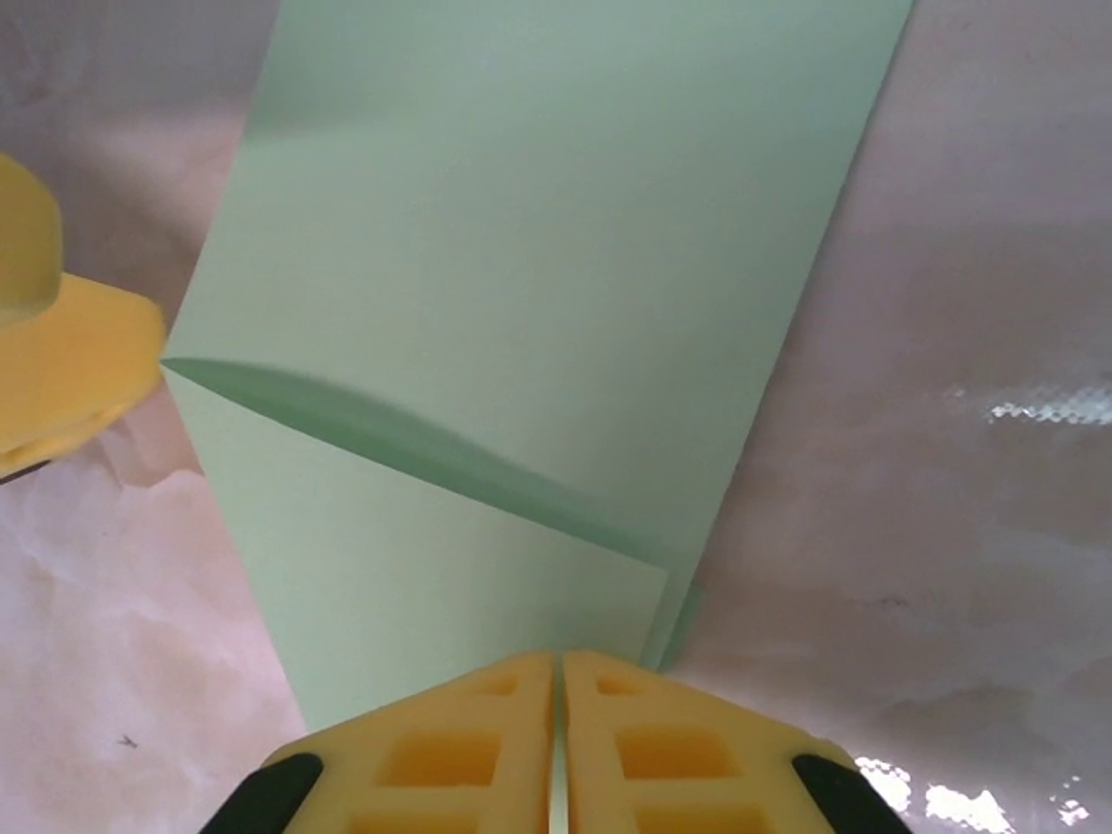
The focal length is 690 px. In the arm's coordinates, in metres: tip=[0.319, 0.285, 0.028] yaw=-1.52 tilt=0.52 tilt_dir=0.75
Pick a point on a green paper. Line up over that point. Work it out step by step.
Green paper: pixel (395, 586)
Going straight down, the gripper lands at: (578, 662)
Gap right in the image: about -0.028 m
Gap up in the image: about 0.009 m
Image right, in the arm's axes = (cos(yaw), sin(yaw)) = (cos(-1.52), sin(-1.52)) = (0.051, -0.999)
Image up, in the arm's axes = (-sin(yaw), cos(yaw)) = (0.999, 0.051)
Move = gap right * image right + gap up * image up = -0.028 * (0.051, -0.999) + 0.009 * (0.999, 0.051) = (0.008, 0.028) m
Goal = tip + move = (0.319, 0.285) + (0.008, 0.028) = (0.327, 0.313) m
Distance to move = sqrt(0.008^2 + 0.028^2) = 0.029 m
Lined up before the move (within 0.02 m)? 0.029 >= 0.02, so no
